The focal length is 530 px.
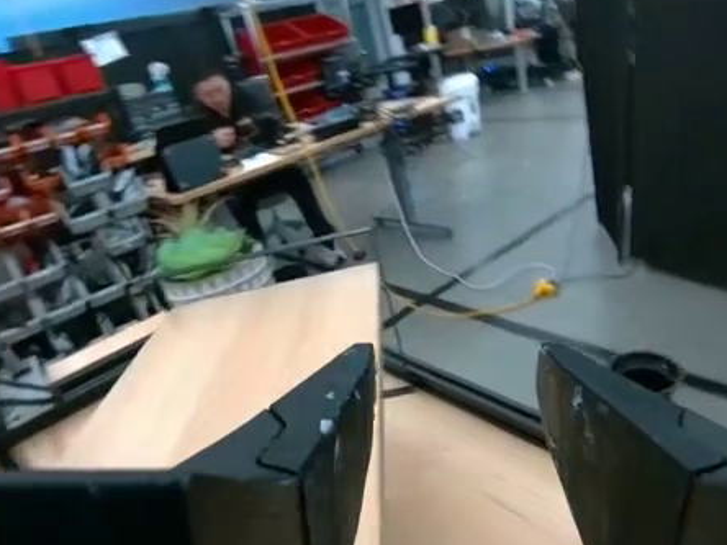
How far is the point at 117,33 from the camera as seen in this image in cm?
427.2

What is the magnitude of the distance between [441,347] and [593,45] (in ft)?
4.739

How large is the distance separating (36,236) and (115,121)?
551mm

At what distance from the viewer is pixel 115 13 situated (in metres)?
4.338

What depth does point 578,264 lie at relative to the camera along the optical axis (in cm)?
248.5

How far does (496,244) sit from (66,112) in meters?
2.115

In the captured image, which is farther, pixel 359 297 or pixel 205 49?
pixel 205 49

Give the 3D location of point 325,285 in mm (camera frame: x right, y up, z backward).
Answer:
(-32, -11, -462)

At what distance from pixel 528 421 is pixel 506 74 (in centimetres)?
538.8

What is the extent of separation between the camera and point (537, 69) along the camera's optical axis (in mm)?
5262

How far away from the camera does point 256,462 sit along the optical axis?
62 millimetres

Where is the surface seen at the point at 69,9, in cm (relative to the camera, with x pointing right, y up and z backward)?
(-225.9, 203.4, -422.0)

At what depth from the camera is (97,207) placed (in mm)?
2198

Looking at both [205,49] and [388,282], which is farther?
[205,49]

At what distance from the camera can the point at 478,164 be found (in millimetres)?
4485

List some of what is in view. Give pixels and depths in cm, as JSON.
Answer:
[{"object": "person", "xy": [225, 102], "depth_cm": 283.2}]

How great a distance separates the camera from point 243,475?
5.9 centimetres

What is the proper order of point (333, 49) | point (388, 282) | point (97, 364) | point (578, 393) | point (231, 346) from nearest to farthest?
point (578, 393), point (231, 346), point (97, 364), point (388, 282), point (333, 49)
